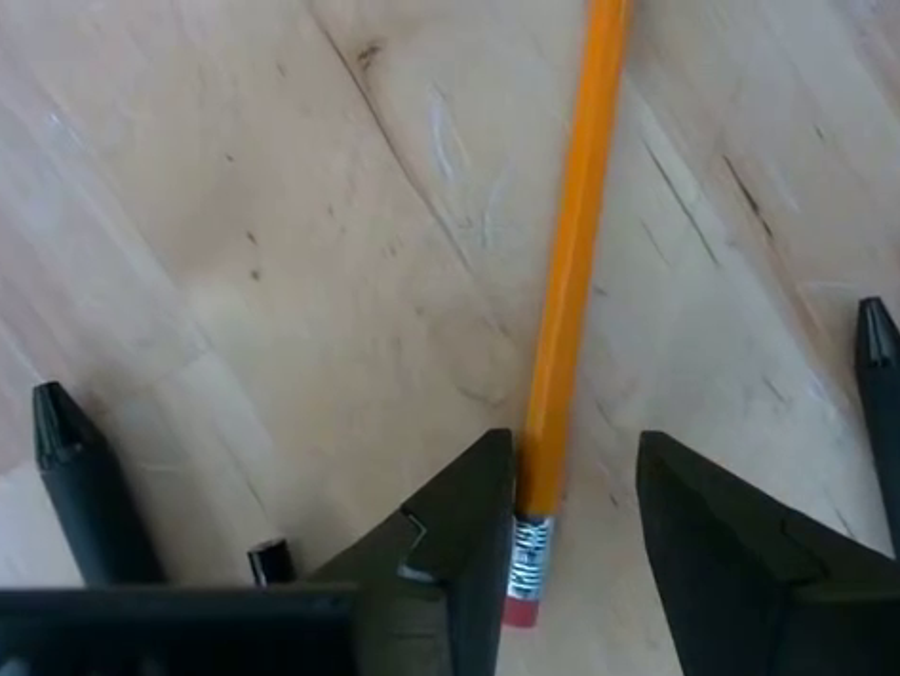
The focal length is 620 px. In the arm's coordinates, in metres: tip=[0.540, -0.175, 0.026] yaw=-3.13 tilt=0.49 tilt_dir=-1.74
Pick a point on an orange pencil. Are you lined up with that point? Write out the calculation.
Orange pencil: at (567, 307)
Going straight down, the gripper lands at: (576, 456)
Offset right in the picture ≈ -0.003 m
Offset up in the picture ≈ 0.026 m
Picture right, in the arm's axes = (cos(yaw), sin(yaw)) = (cos(-3.13), sin(-3.13)) = (-1.000, -0.012)
Picture up, in the arm's axes = (-sin(yaw), cos(yaw)) = (0.012, -1.000)
Move = offset right × picture right + offset up × picture up = -0.003 × (-1.000, -0.012) + 0.026 × (0.012, -1.000) = (0.003, -0.026) m
New position = tip + move = (0.540, -0.175) + (0.003, -0.026) = (0.543, -0.201) m
Length of the move = √(0.003² + (-0.026)²) = 0.026 m
Lined up (within 0.02 m)? 0.026 ≥ 0.02, so no
